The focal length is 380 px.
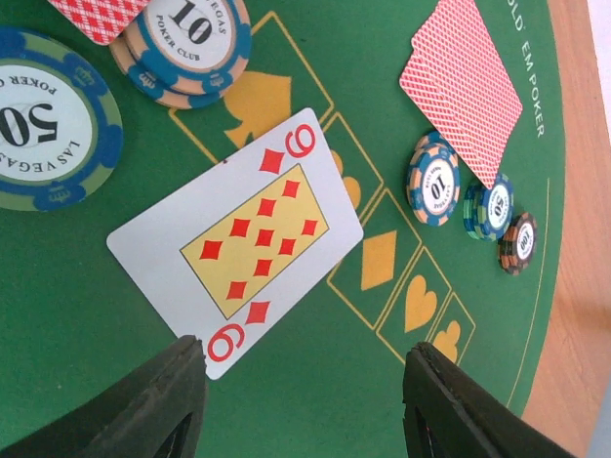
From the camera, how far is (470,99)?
20.9 cm

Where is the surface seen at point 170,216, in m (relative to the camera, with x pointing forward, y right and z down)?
(0.118, -0.042, -0.004)

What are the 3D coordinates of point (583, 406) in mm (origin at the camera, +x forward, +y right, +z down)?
(441, 322, 206)

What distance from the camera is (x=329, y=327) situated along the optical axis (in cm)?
16.7

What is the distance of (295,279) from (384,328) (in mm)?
66

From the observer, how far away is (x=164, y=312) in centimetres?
12.0

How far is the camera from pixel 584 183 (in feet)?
1.201

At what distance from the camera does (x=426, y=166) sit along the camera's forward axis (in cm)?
18.4

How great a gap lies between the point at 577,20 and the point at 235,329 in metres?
0.374

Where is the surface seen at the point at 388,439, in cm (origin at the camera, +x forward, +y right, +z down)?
(20.3, 4.5, 11.2)

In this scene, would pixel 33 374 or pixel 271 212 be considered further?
pixel 271 212

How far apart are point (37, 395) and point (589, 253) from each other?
47.6cm

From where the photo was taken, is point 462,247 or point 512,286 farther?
point 512,286

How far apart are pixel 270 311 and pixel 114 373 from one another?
0.056 meters

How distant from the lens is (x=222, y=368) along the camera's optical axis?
13.5 cm

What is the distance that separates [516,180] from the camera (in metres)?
0.269

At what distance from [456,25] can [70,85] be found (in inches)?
7.55

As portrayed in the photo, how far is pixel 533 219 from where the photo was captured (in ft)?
0.884

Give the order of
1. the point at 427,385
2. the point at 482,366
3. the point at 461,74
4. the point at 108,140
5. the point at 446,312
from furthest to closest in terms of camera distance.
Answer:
the point at 482,366, the point at 446,312, the point at 461,74, the point at 108,140, the point at 427,385

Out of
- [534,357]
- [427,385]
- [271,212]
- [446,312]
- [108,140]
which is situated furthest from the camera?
[534,357]

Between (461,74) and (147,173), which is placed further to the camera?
(461,74)

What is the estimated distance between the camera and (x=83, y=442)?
1.95 inches

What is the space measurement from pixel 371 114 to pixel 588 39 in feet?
0.988
